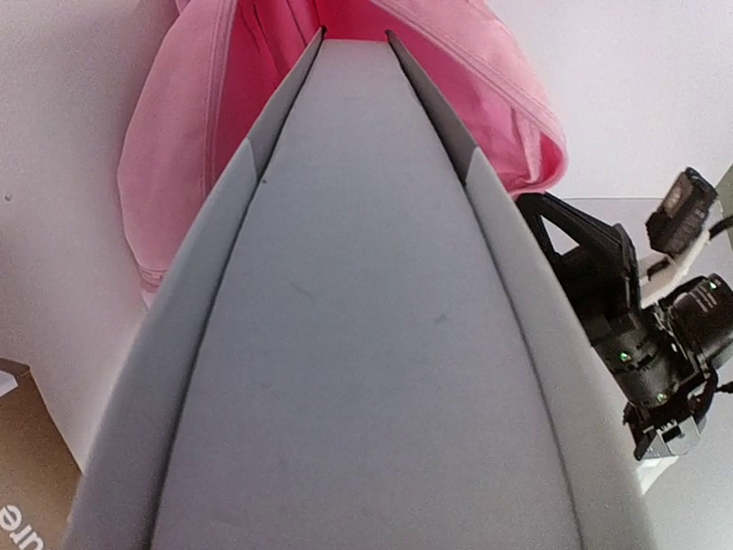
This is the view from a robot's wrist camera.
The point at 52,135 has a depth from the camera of 154 millimeters.
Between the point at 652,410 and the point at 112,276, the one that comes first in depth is the point at 112,276.
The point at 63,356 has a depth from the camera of 162 millimeters.
